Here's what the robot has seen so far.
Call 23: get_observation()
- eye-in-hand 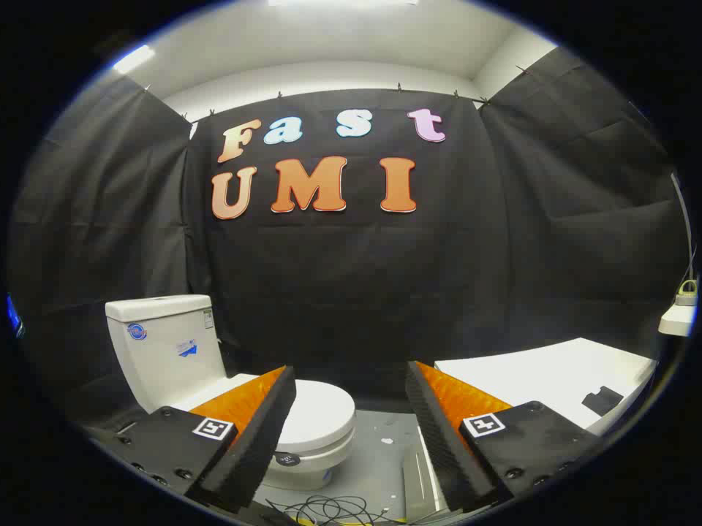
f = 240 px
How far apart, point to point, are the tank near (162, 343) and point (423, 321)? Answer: Just about 1052 millimetres.
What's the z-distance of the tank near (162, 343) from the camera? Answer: I'd say 462 millimetres.
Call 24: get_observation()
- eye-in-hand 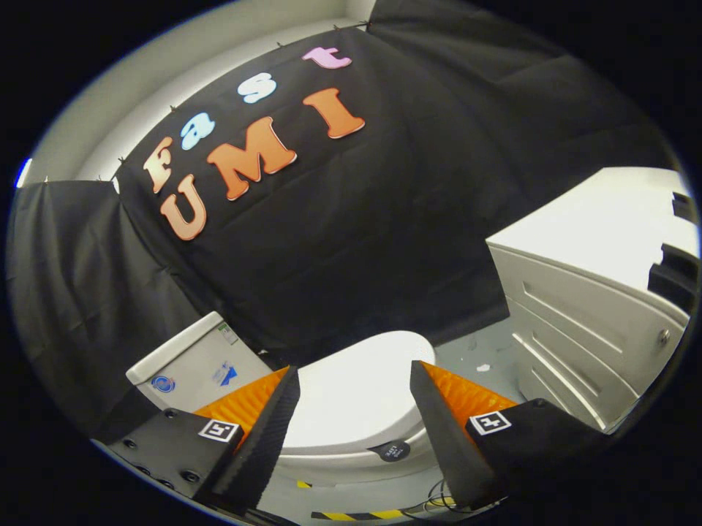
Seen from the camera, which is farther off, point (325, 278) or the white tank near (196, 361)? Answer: Point (325, 278) is more distant.
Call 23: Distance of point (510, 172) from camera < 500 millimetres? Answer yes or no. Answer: No
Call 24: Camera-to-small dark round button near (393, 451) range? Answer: Looks like 212 millimetres.
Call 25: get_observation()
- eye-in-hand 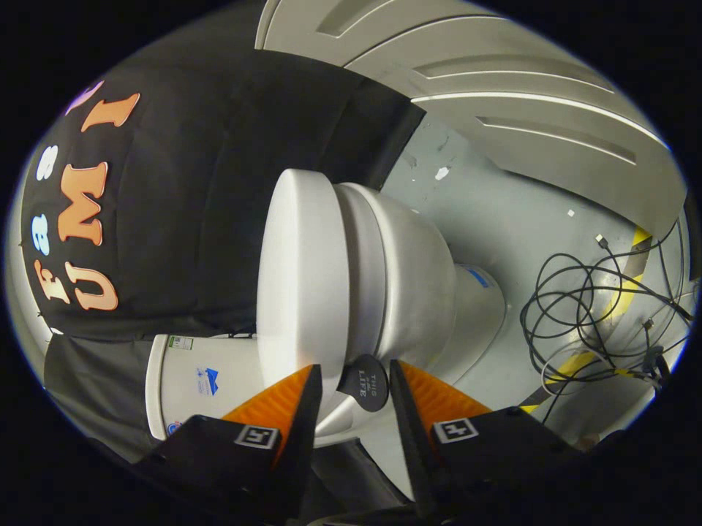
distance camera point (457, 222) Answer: Roughly 518 millimetres.
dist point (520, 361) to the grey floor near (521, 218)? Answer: ~299 millimetres
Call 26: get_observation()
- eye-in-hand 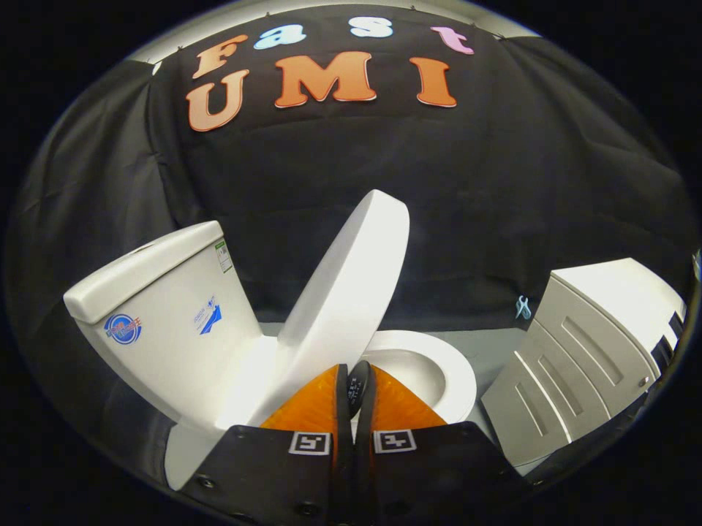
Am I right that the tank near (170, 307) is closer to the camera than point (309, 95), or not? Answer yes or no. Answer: Yes
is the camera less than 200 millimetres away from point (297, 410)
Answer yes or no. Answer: Yes
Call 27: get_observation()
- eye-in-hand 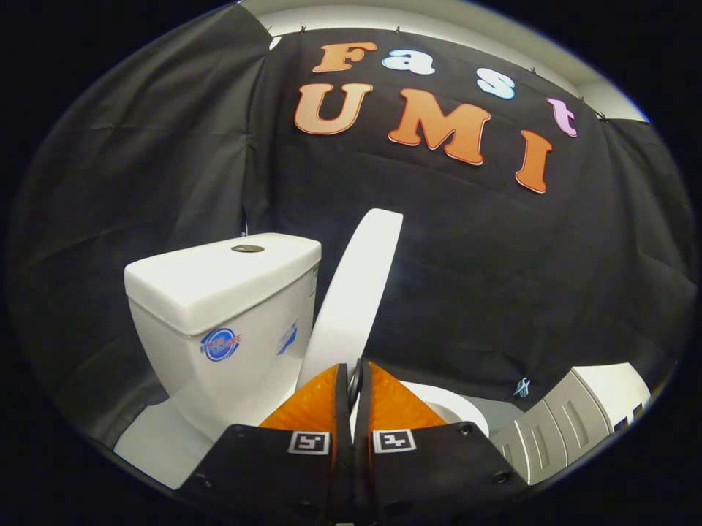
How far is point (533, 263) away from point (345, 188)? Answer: My estimate is 916 millimetres.
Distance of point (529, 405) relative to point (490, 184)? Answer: It comes to 1590 millimetres.
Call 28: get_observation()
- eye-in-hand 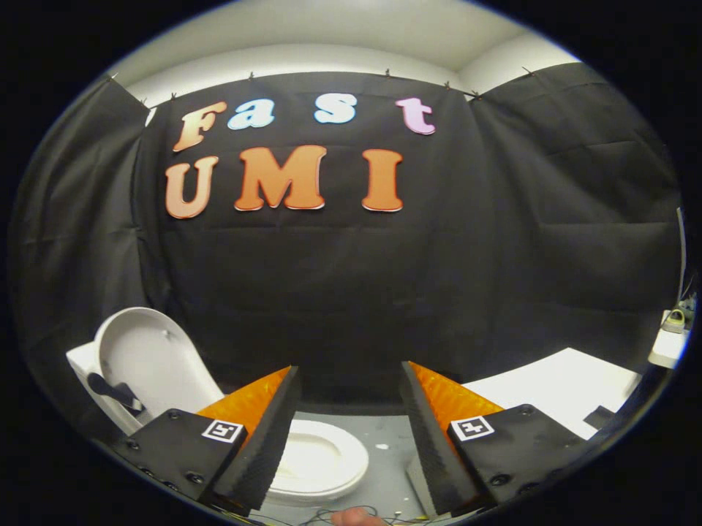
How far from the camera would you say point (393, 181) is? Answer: Somewhere near 1005 millimetres.
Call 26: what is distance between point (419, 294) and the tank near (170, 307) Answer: My estimate is 1013 millimetres.
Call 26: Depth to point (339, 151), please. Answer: Its depth is about 840 millimetres.
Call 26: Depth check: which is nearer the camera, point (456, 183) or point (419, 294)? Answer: It looks like point (456, 183) is nearer.
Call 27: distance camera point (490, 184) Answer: 827 millimetres from the camera.
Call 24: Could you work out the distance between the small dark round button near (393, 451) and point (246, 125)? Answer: About 1409 millimetres, straight-line.
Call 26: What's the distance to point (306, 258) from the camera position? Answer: Its depth is about 1047 millimetres.
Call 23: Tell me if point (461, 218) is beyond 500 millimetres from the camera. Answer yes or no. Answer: Yes
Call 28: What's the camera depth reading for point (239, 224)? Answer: 985 millimetres, roughly.
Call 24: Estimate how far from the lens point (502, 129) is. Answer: About 745 millimetres from the camera.
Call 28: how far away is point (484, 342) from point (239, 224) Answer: Just about 1362 millimetres.
